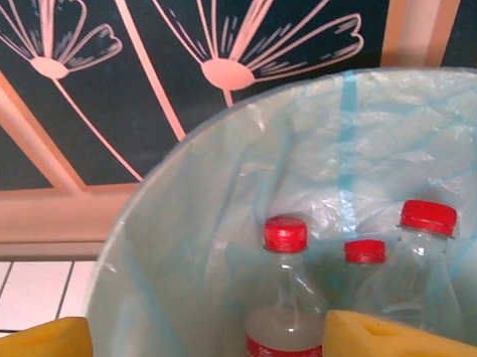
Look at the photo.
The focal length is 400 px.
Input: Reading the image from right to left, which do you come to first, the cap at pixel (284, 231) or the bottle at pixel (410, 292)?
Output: the bottle
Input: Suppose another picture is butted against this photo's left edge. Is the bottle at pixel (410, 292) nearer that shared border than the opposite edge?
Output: no
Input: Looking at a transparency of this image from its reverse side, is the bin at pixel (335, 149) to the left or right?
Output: left
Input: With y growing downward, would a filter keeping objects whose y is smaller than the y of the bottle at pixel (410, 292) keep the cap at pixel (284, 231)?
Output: yes
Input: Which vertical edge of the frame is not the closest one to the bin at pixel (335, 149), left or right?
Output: left
